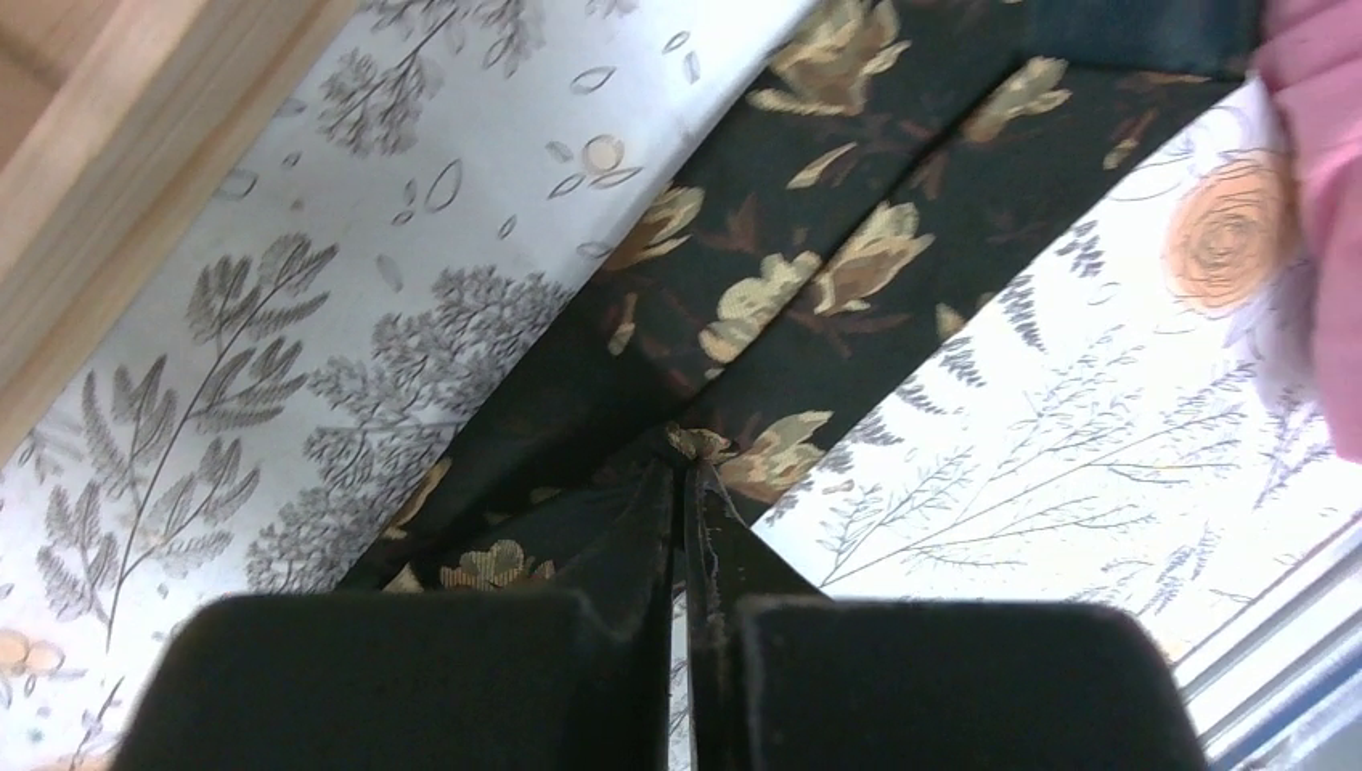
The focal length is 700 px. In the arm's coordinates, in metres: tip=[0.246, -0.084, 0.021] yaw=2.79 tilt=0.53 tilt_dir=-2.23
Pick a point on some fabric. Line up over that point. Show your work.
Fabric: pixel (810, 261)
Spot straight below the gripper: (673, 450)
Error right in the picture ≈ 0.031 m
Error up in the picture ≈ 0.042 m
Picture right, in the arm's axes = (cos(yaw), sin(yaw)) = (cos(2.79), sin(2.79)) = (-0.939, 0.344)
Picture up, in the arm's axes = (-sin(yaw), cos(yaw)) = (-0.344, -0.939)
Move = error right × picture right + error up × picture up = 0.031 × (-0.939, 0.344) + 0.042 × (-0.344, -0.939) = (-0.044, -0.029) m
Goal = tip + move = (0.246, -0.084) + (-0.044, -0.029) = (0.202, -0.113) m
Length of the move = √((-0.044)² + (-0.029)²) = 0.053 m
Already lined up (within 0.02 m)? 0.053 ≥ 0.02, so no
